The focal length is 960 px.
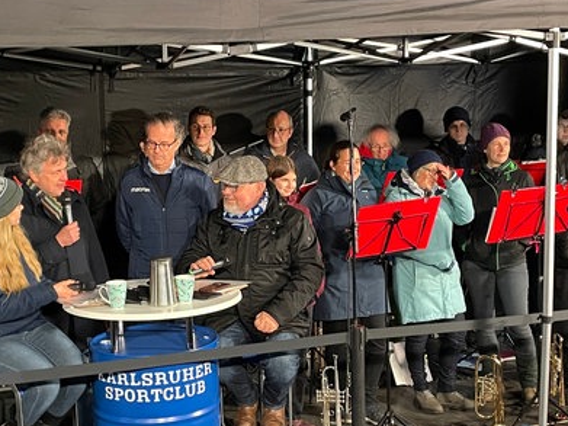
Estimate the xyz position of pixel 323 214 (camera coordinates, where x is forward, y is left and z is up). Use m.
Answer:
(5.83, -0.24, -0.01)

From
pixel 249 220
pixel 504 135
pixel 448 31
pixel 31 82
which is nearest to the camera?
pixel 448 31

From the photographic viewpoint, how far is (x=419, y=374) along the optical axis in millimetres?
6246

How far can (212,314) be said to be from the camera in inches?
199

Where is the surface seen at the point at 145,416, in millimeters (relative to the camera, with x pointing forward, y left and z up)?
(4100, 595, -876)

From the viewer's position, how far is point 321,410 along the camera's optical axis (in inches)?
243

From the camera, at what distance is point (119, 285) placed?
13.6ft

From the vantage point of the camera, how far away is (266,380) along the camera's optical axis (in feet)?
16.3

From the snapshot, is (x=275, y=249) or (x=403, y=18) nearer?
(x=403, y=18)

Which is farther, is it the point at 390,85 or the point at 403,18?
the point at 390,85

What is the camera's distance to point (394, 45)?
26.2 ft

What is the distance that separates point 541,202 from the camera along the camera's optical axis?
5.59 metres

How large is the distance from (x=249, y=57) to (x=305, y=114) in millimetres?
810

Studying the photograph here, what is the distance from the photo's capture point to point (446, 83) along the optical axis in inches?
366

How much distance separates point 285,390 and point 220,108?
4.03 meters

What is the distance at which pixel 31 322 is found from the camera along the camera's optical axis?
15.0 ft

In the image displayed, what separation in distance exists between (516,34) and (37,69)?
3.76 metres

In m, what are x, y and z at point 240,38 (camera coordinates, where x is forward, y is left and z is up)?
(3.81, 0.17, 0.69)

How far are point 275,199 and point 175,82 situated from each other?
11.8ft

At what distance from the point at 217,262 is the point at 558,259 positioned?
268 centimetres

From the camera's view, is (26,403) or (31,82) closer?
(26,403)

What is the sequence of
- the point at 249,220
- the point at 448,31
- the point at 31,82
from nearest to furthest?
the point at 448,31 < the point at 249,220 < the point at 31,82

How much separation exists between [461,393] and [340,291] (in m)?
1.32
